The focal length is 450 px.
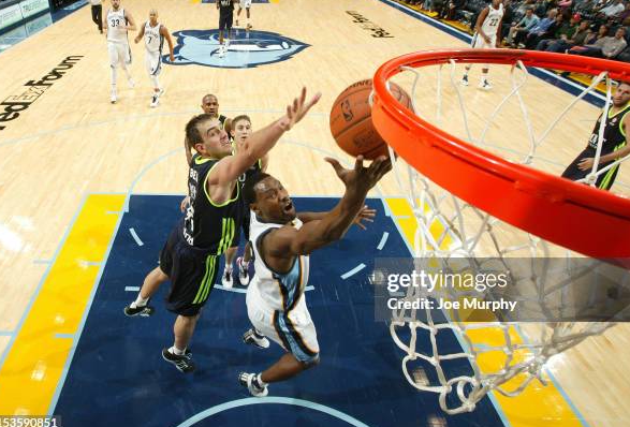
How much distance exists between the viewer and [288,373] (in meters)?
2.72

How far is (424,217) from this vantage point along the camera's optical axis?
2452 mm

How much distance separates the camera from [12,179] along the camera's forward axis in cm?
536

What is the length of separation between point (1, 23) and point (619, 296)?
46.4 ft

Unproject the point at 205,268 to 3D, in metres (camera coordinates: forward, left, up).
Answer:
(2.89, 0.70, -0.35)

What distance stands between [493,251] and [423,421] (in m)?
2.00

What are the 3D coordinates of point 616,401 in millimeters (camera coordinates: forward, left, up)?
(3108, -2080, -1300)

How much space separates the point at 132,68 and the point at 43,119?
3147mm

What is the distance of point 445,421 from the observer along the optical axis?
9.53 ft

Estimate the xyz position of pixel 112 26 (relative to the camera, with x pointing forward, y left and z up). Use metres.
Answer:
(7.22, 3.24, 2.99)

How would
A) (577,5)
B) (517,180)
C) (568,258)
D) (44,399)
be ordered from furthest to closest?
(577,5), (44,399), (568,258), (517,180)

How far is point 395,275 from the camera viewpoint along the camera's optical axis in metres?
4.18

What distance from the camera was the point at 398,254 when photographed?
435 cm

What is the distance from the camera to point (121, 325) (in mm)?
3448

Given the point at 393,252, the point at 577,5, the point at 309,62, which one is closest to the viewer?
the point at 393,252

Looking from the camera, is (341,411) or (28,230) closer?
(341,411)

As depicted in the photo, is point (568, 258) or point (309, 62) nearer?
point (568, 258)

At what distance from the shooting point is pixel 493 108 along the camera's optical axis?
26.3 feet

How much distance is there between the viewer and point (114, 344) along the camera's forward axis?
130 inches

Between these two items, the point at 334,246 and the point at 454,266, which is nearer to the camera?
the point at 454,266

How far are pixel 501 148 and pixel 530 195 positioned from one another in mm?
5661

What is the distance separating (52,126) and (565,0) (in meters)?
14.1

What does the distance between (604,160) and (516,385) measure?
7.28 ft
